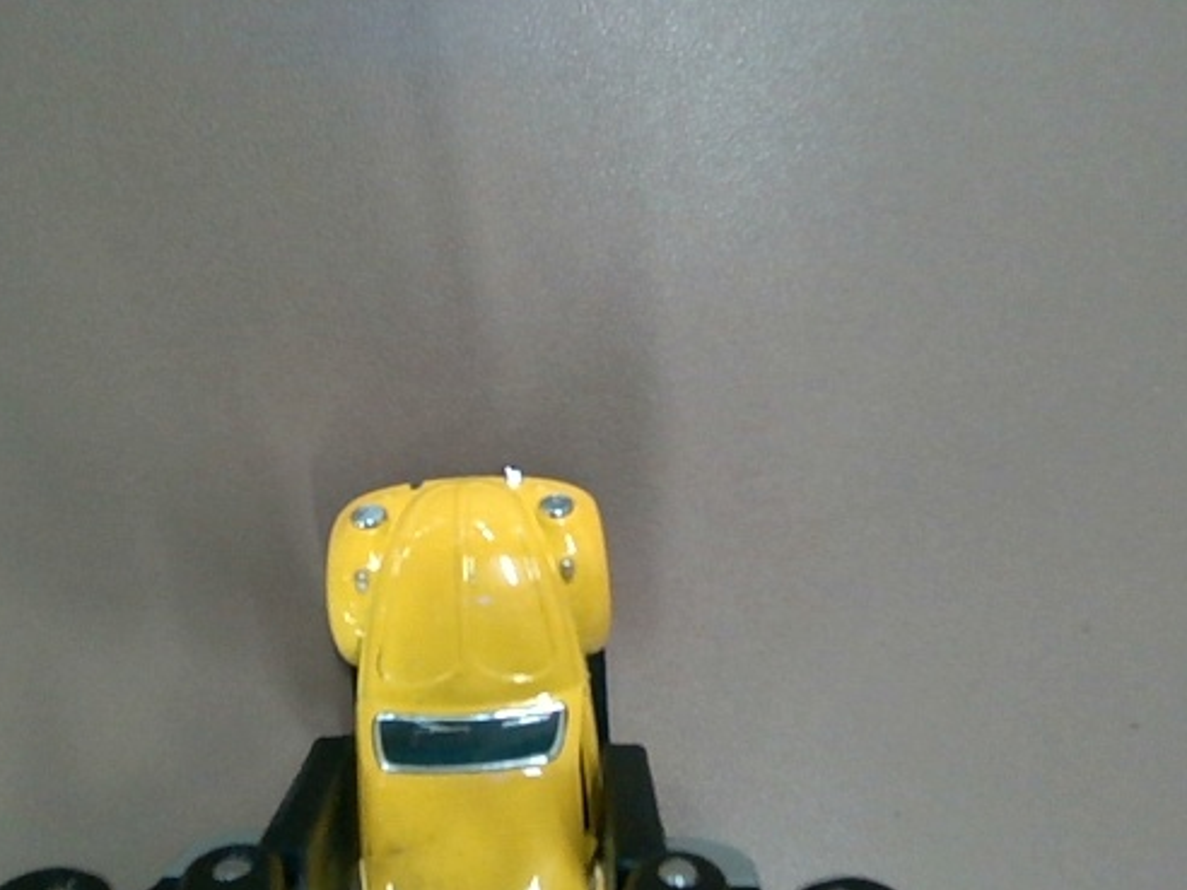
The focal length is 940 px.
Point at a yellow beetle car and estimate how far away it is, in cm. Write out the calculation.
Location: (471, 765)
Edges: (359, 760), (600, 745)
Size in the image = √((600 - 359)² + (760 - 745)²) = 241 px
Actual size ≈ 3.7 cm
Depth = focal length · actual size / size in the image = 940 · 3.7 / 241 = 14.4 cm
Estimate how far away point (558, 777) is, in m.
0.141
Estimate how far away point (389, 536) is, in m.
0.151
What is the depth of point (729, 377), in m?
0.170
